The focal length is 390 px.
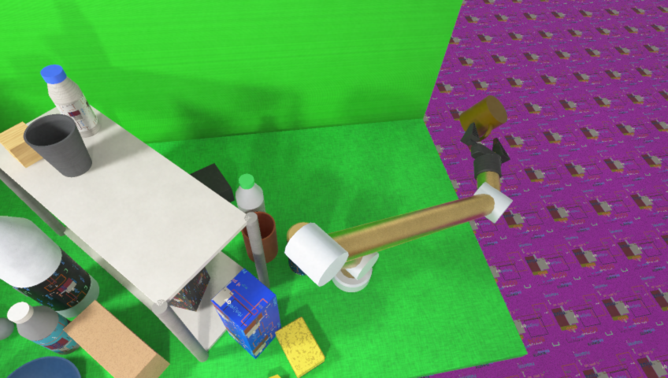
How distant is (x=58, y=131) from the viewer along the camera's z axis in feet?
2.029

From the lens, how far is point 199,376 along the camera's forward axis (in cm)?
72.5

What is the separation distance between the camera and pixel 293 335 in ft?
2.446

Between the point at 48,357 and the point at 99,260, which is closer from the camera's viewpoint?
the point at 48,357

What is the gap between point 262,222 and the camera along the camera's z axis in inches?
33.39

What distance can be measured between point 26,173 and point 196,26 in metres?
0.425

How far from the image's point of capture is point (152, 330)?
0.767 m

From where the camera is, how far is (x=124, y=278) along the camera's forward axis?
2.678 feet

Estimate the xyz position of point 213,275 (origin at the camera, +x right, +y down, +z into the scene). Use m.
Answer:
(-0.256, 0.183, 0.832)

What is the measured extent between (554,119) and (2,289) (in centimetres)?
276.6

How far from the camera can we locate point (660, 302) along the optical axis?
5.928ft

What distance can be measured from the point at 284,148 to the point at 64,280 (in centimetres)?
57.4

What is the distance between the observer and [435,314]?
82.0cm

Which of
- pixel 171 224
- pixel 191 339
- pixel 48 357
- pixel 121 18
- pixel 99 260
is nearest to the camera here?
pixel 171 224

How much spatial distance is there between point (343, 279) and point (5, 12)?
0.824 meters

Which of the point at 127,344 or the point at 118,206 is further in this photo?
the point at 127,344

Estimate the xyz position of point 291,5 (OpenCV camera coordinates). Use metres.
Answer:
(-0.089, -0.386, 0.827)
